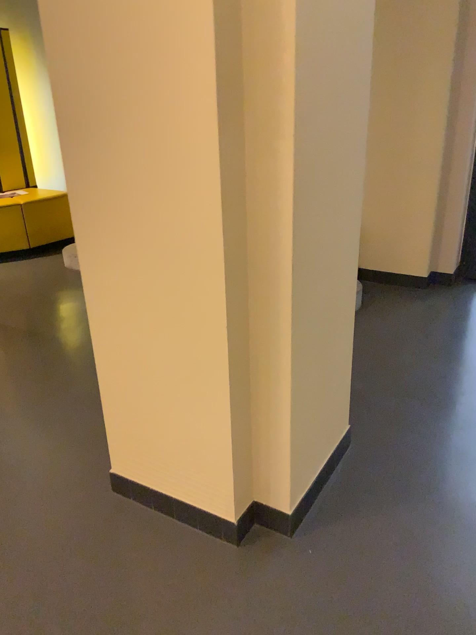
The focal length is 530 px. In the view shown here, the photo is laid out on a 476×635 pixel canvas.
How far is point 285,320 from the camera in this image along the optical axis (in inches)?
58.6

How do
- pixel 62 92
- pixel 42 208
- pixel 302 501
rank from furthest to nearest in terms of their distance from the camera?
1. pixel 42 208
2. pixel 302 501
3. pixel 62 92

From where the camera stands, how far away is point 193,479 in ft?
5.68

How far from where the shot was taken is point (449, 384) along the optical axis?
2.62 m

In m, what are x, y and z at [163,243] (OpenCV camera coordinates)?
(-0.20, -0.18, 1.44)

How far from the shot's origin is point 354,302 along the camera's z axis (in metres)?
2.18

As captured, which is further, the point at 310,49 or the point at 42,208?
the point at 42,208

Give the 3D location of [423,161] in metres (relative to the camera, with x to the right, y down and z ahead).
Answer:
(1.24, -0.99, 3.49)

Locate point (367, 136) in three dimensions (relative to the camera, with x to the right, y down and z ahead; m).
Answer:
(0.87, -1.17, 3.54)

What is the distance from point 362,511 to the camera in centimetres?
186

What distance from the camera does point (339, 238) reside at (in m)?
1.71

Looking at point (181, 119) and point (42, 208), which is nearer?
point (181, 119)

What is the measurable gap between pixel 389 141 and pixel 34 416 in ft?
9.02

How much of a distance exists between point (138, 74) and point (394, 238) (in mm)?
2842

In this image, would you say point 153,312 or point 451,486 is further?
point 451,486

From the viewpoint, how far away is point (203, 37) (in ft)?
3.89

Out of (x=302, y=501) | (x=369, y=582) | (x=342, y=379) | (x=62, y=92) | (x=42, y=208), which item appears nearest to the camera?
(x=62, y=92)

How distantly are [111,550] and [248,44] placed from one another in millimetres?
1561

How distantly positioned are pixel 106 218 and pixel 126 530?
1.06m

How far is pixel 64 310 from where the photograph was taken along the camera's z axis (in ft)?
11.9

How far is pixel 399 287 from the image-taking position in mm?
3850

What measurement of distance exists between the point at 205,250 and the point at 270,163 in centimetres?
27

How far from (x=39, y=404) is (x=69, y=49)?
1.72m
